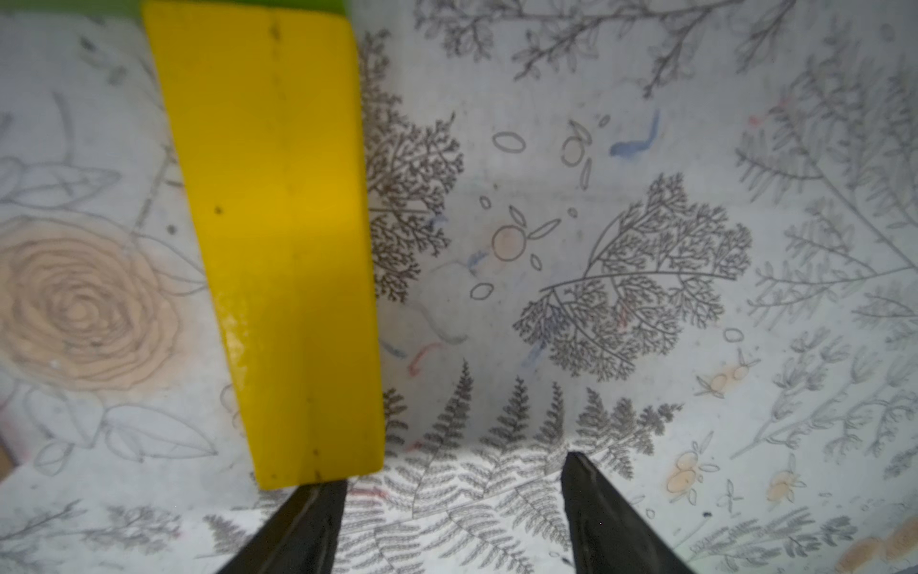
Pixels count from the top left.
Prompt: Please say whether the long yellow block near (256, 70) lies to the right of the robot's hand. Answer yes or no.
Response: no

